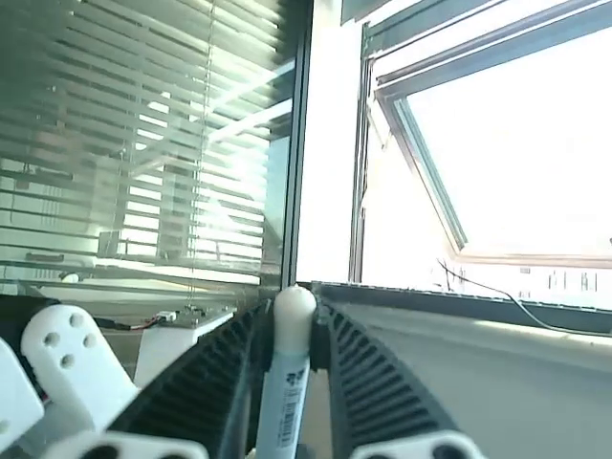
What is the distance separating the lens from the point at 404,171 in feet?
3.48

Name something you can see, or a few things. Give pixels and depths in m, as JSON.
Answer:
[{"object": "white marker pen", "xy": [283, 402], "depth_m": 0.132}]

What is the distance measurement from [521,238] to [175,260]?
670 millimetres

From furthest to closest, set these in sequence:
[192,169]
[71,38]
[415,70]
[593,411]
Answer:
[415,70] > [192,169] > [71,38] > [593,411]

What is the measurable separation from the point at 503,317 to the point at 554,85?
0.51m

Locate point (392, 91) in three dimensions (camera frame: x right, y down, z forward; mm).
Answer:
(177, -323, 1005)

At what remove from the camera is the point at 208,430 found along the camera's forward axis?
3.17 inches

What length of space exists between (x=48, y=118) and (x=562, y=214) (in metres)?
0.89

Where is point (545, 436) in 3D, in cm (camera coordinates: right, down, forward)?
(23.4, 21.2, 44.2)

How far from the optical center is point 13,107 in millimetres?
637

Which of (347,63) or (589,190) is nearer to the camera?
(589,190)

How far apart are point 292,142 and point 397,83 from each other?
28.4 cm

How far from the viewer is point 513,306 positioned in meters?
0.45

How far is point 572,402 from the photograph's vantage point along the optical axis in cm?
42.3

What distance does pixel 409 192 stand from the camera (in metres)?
1.07

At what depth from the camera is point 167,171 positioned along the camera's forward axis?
78.3 centimetres

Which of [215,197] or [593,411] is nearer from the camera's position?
[593,411]

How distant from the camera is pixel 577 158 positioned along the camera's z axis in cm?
75.9
